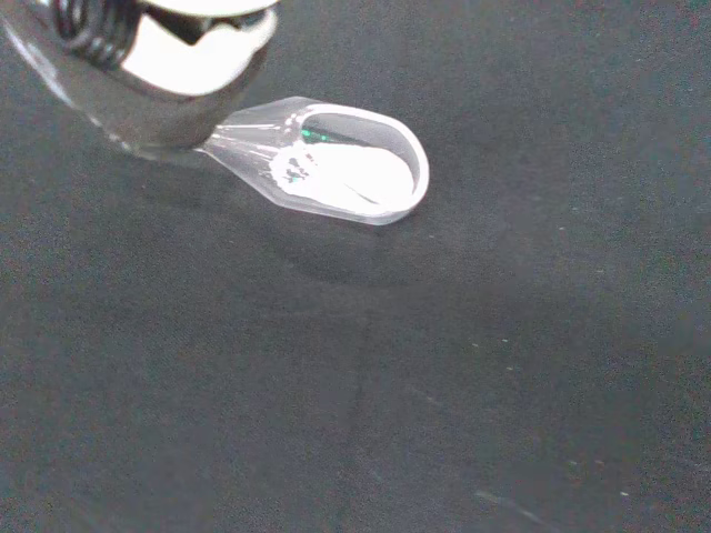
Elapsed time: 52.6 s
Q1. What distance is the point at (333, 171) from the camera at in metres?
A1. Roughly 0.234 m from the viewpoint.

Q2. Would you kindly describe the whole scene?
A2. A dark, lightly marked surface fills most of the view. At the upper left, part of a gripper with a black coil reaches in, and beside it is a clear, scoop-like piece with a rounded end and a bright white patch inside.

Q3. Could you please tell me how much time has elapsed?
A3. The elapsed time is 52.6 s.

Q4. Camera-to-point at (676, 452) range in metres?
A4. Roughly 0.225 m.

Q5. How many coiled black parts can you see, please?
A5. Just one.

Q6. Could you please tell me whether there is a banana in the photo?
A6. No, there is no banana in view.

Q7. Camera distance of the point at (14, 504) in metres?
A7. 0.191 m.

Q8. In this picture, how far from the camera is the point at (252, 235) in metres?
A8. It's 0.230 m away.

